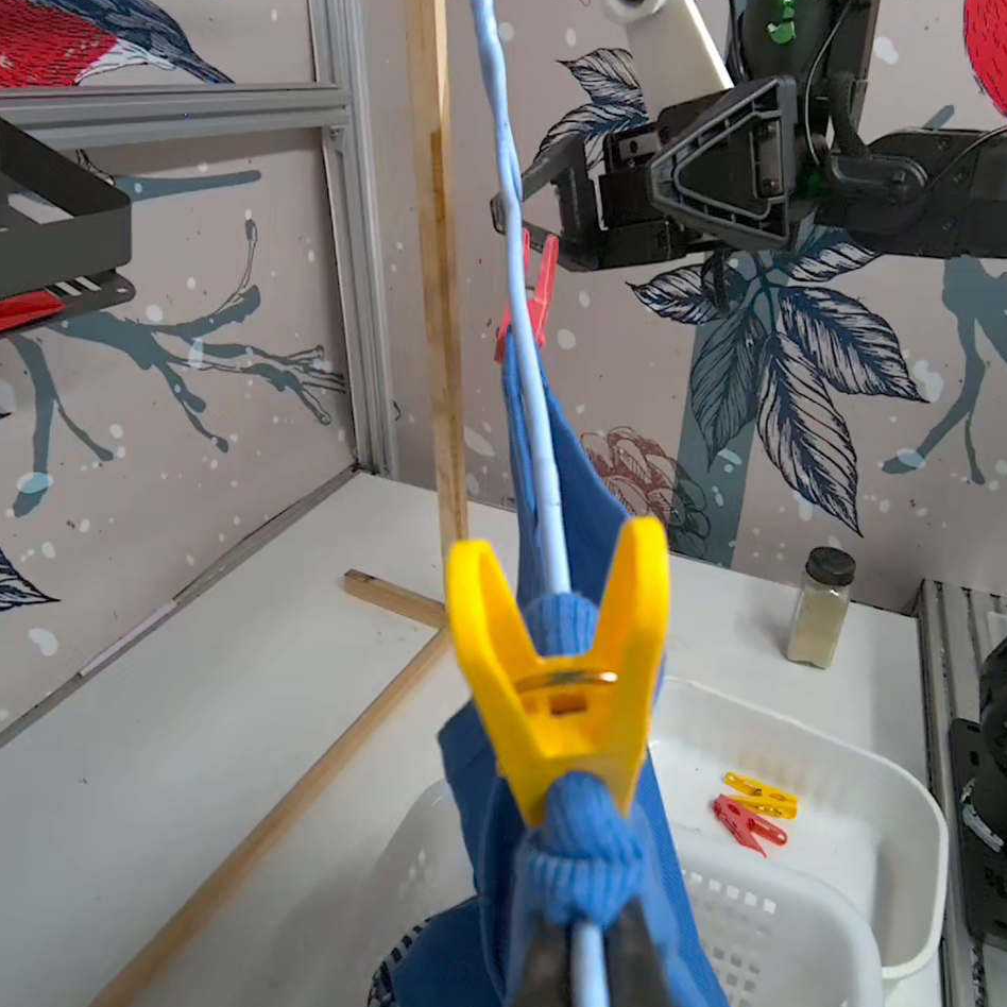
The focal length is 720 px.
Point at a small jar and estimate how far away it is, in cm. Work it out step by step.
Pixel: (826, 572)
Endpoints: (807, 664), (835, 549)
Size in pixels = sqrt((835 - 807)^2 + (664 - 549)^2) = 118 px
Real size ≈ 11.1 cm
Depth = focal length * real size / size in pixels = 720 * 11.1 / 118 = 67.7 cm
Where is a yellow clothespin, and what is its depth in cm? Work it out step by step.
Pixel: (565, 713)
Endpoints: (470, 686), (661, 662)
Size in pixels = sqrt((661 - 470)^2 + (686 - 662)^2) = 193 px
Real size ≈ 2.4 cm
Depth = focal length * real size / size in pixels = 720 * 2.4 / 193 = 9.0 cm
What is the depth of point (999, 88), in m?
0.61
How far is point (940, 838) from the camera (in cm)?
46.9
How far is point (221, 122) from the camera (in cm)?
63.8
